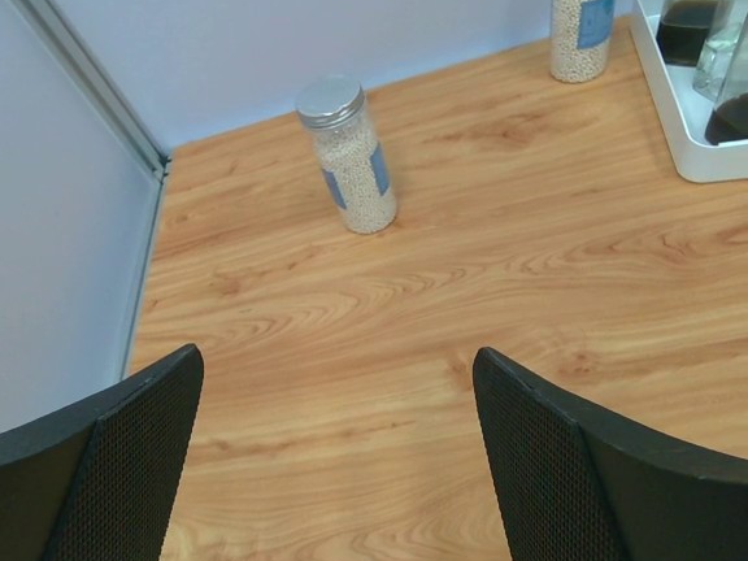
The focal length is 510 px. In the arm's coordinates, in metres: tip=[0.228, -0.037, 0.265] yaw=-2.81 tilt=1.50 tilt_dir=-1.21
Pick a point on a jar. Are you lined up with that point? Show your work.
Jar: pixel (330, 105)
Spot straight below the gripper: (448, 534)
Gap right in the image: about -0.042 m
Gap up in the image: about 0.294 m
Image right, in the arm's axes = (cos(yaw), sin(yaw)) = (cos(-2.81), sin(-2.81)) = (-0.946, -0.326)
Image up, in the arm's axes = (-sin(yaw), cos(yaw)) = (0.326, -0.946)
Move = gap right * image right + gap up * image up = -0.042 * (-0.946, -0.326) + 0.294 * (0.326, -0.946) = (0.136, -0.264) m
Target = tip + move = (0.228, -0.037) + (0.136, -0.264) = (0.364, -0.301) m
Distance to move = sqrt(0.136^2 + (-0.264)^2) = 0.297 m
Lined up (within 0.02 m)? 0.297 >= 0.02, so no
